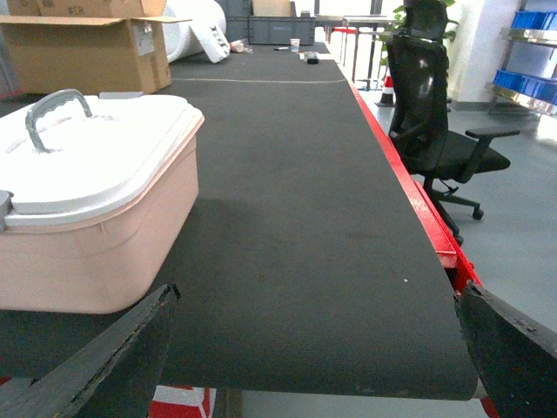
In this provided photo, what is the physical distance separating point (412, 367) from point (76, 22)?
1.24 metres

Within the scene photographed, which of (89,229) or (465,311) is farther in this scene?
(89,229)

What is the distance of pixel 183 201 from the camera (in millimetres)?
492

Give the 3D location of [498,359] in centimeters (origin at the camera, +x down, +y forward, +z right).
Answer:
(3.4, 8.3, 5.1)

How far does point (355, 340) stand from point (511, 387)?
30.2cm

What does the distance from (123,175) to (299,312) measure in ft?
0.75

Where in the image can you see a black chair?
(434, 131)

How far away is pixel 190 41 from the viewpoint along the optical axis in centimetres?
186.9

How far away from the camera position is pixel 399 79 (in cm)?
171.5

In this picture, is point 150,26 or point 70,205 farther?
point 150,26

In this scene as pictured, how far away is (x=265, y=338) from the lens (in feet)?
1.21

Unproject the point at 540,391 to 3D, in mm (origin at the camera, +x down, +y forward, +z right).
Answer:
(35, 71, 53)

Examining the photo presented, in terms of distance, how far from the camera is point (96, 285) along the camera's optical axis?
333 millimetres

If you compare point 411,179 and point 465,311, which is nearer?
point 465,311

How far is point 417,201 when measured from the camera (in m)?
0.61

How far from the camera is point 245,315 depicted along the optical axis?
1.270 ft

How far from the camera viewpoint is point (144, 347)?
0.08m

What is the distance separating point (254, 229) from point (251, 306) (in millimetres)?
153
